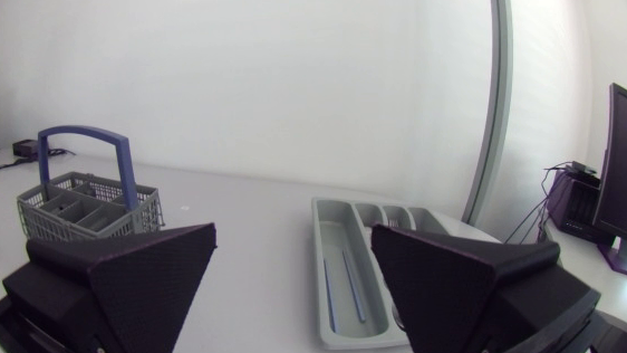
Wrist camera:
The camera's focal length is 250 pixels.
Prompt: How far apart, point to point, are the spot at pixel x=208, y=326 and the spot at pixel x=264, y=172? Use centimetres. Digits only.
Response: 59.1

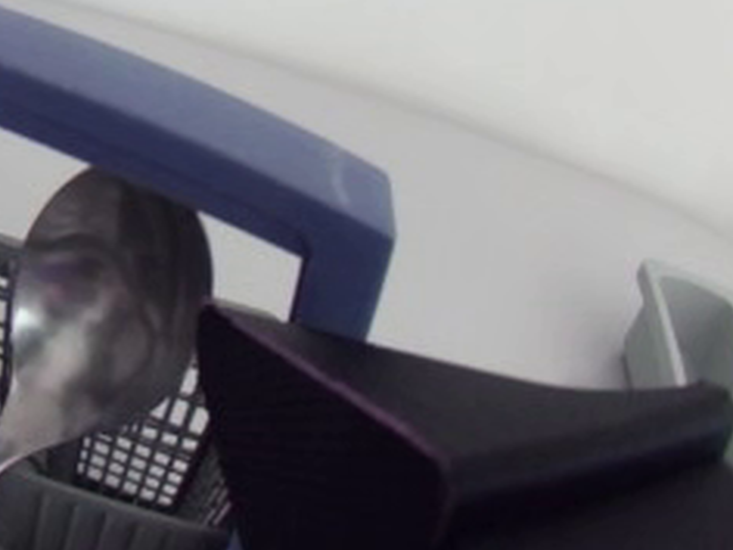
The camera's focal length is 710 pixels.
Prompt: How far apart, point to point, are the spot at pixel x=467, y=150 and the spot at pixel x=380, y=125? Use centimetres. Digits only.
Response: 8.6

